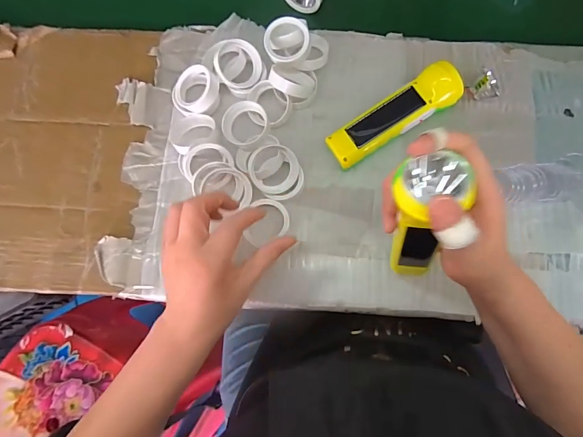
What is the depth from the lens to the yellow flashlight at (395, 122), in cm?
40.9
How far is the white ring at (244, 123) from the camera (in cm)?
42.3
